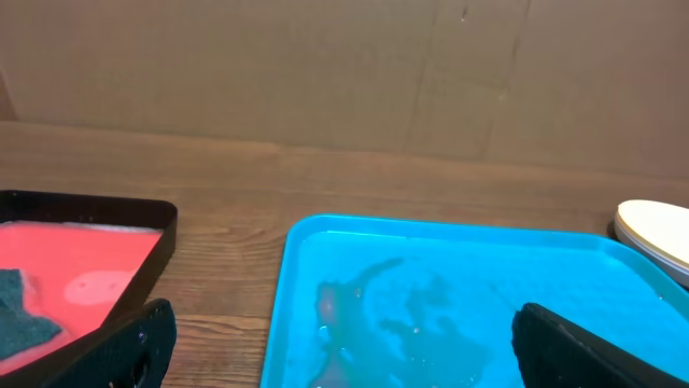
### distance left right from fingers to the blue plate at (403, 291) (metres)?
0.055 metres right

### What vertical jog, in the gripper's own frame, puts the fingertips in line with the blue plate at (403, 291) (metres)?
0.157 metres down

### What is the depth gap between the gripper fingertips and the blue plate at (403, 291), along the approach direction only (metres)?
0.188 metres

